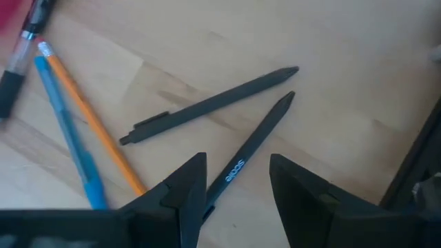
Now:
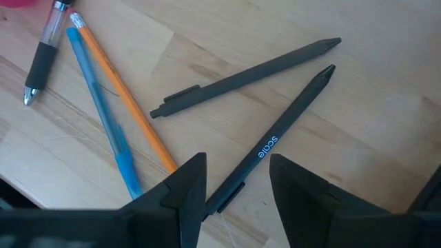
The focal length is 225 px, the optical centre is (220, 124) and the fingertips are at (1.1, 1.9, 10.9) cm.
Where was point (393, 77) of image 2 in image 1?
[346, 102]
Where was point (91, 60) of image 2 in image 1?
[59, 88]
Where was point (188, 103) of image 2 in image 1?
[158, 129]
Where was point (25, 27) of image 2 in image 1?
out of view
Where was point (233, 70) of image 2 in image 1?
[202, 96]
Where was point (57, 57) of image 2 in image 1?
[24, 85]
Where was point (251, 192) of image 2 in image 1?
[220, 216]
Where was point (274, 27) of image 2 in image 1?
[239, 56]
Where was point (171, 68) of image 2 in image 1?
[141, 95]
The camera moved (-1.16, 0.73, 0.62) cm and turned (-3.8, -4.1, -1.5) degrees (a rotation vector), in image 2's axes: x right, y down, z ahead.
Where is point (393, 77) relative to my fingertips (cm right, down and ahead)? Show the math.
Match in image 1: (346, 102)
Lens distortion: small
Without the rotation = (346, 102) rotated by (3.8, 4.1, 1.5) degrees = (370, 89)
Disparity in x = 370 − 393 = -23 px
Pixels from centre = 370 − 220 = 150 px
Depth = (focal length × move right − pixels from centre × move ahead) ÷ disparity = (225 × (-1.16) − 150 × 0.62) ÷ (-23) = (-261 − 93) ÷ (-23) = -354 ÷ (-23) = 15.4 cm
Right of the camera ≈ 12.0 cm
Down from the camera ≈ -3.3 cm
From the fingertips = (right, down, depth) − fingertips = (12.0, -3.3, 15.4) − (1.1, 1.9, 10.9) = (10.9, -5.2, 4.5) cm
Would closing now pinch that exact spot? no
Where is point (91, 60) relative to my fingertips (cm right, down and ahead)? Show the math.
Match in image 1: (59, 88)
Lens distortion: small
Without the rotation = (59, 88) rotated by (3.8, 4.1, 1.5) degrees = (81, 71)
Disparity in y = 71 − 60 = 11 px
Pixels from centre = 71 − 124 = -53 px
Depth = (focal length × move down − pixels from centre × move ahead) ÷ disparity = (225 × 0.73 − (-53) × 0.62) ÷ 11 = (164.25 − (-32.86)) ÷ 11 = 197.11 ÷ 11 = 17.9 cm
Right of the camera ≈ -10.4 cm
Down from the camera ≈ -5.2 cm
From the fingertips = (right, down, depth) − fingertips = (-10.4, -5.2, 17.9) − (1.1, 1.9, 10.9) = (-11.5, -7.1, 7.0) cm
Would closing now pinch that exact spot? no
